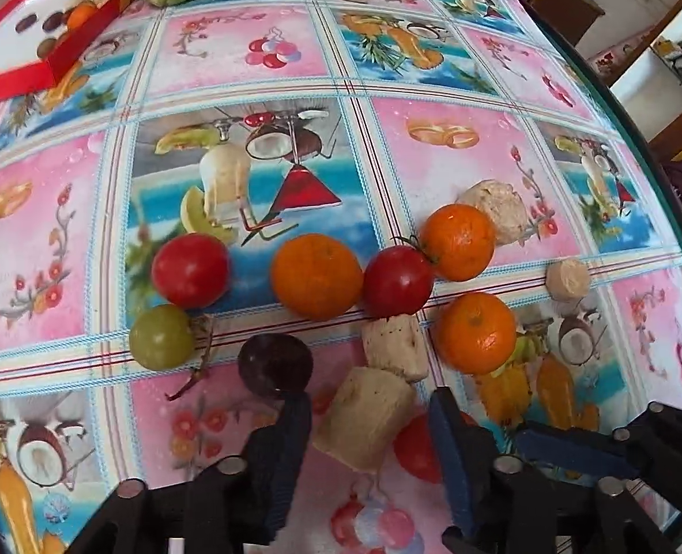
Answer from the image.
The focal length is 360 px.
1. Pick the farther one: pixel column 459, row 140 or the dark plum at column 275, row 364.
pixel column 459, row 140
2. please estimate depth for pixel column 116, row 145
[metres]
about 0.167 meters
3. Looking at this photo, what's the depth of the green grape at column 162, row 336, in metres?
about 0.116 meters
